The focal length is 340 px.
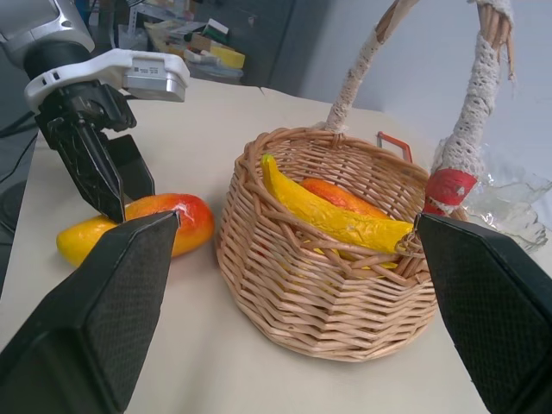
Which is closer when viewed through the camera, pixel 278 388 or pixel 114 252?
pixel 114 252

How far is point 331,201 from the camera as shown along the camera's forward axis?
342mm

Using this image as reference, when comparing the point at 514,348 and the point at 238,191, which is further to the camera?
the point at 238,191

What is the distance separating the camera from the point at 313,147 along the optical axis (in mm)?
356

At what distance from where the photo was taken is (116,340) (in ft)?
0.202

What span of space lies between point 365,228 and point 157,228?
220mm

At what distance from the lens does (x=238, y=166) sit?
10.16 inches

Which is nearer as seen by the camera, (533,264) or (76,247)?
(533,264)

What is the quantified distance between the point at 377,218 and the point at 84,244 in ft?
0.730

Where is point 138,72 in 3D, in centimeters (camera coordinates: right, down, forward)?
(-9.3, -9.3, 23.7)

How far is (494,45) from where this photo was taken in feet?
0.570

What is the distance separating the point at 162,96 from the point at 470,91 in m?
0.201

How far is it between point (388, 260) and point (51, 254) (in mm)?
236

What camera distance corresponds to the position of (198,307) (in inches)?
10.49

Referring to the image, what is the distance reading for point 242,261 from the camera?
243 millimetres

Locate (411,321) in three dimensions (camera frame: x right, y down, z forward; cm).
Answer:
(9.7, 8.0, 23.6)

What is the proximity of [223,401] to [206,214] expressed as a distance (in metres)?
0.140

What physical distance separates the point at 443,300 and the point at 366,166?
11.71 inches

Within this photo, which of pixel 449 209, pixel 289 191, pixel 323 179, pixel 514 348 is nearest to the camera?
pixel 514 348

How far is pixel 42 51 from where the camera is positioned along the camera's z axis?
237 millimetres

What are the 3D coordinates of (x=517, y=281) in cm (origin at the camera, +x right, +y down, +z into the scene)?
(4.5, 1.4, 6.1)

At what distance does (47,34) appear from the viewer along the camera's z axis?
0.236 meters

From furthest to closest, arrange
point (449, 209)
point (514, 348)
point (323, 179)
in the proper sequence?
point (323, 179) > point (449, 209) > point (514, 348)
